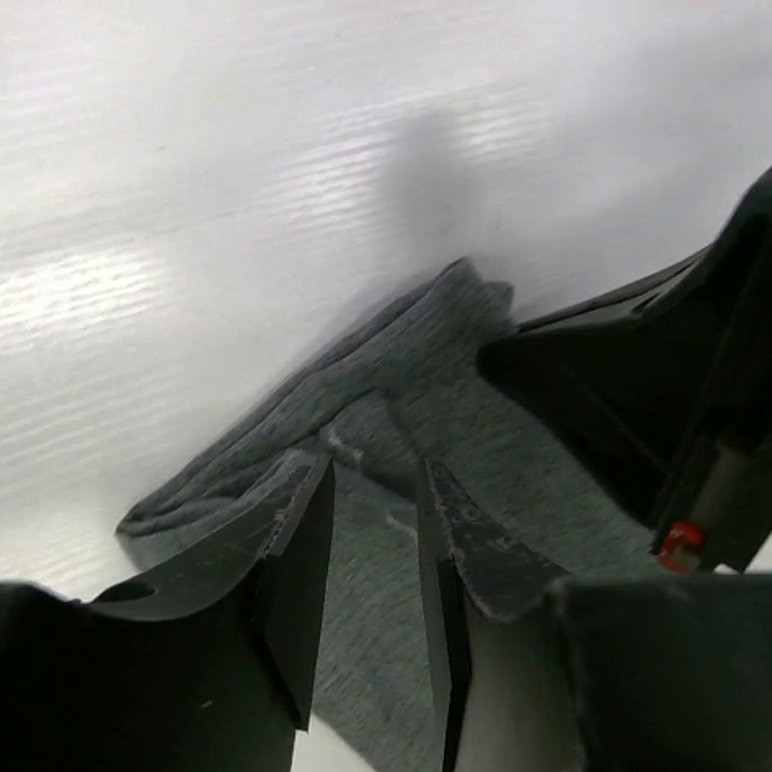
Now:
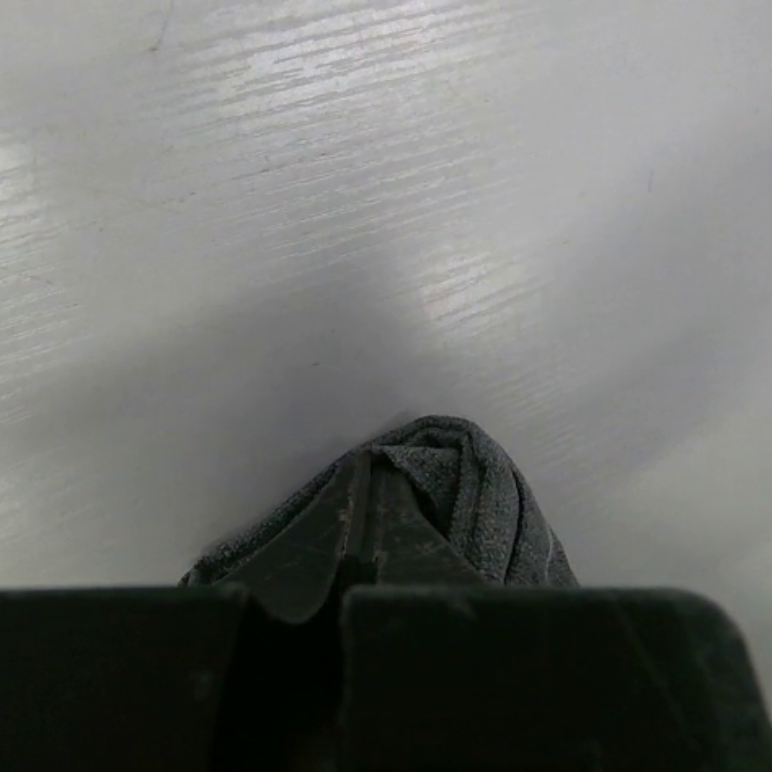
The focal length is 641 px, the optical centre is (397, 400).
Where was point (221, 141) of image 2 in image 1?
[201, 198]
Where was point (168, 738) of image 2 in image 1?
on the gripper
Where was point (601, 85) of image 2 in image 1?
[451, 163]
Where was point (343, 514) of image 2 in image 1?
on the gripper
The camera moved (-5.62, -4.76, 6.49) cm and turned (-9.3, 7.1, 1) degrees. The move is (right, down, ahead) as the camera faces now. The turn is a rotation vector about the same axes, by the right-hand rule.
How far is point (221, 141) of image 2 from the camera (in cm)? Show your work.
In image 1: (201, 198)
Lens distortion: small
Corrected for the turn = (201, 198) rotated by (9.3, -7.1, -1) degrees = (88, 67)
Shift in x = 88 - 221 = -133 px
Pixels from centre = 88 - 397 = -309 px
Depth = (focal length * move right - pixels from centre * move ahead) / shift = (641 * (-5.62) - (-309) * 6.49) / (-133) = (-3602.42 - (-2005.41)) / (-133) = -1597.01 / (-133) = 12.0 cm
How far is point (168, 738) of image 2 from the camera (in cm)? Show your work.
In image 1: it moves with the camera, so can't triangulate
Estimated depth ≈ 3.4 cm
